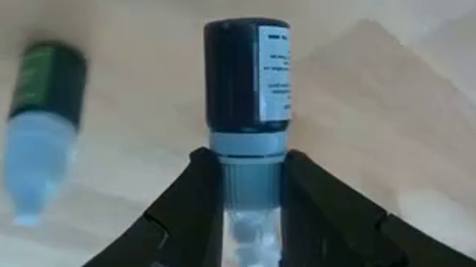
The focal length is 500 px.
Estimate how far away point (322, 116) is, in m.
0.173
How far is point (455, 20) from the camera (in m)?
0.138
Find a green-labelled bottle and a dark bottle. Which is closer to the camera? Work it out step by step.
Green-labelled bottle: pixel (41, 113), depth ~ 12.3 cm
Dark bottle: pixel (246, 75), depth ~ 10.0 cm
Comparison: 10.0 < 12.3
Answer: dark bottle
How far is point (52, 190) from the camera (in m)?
0.120
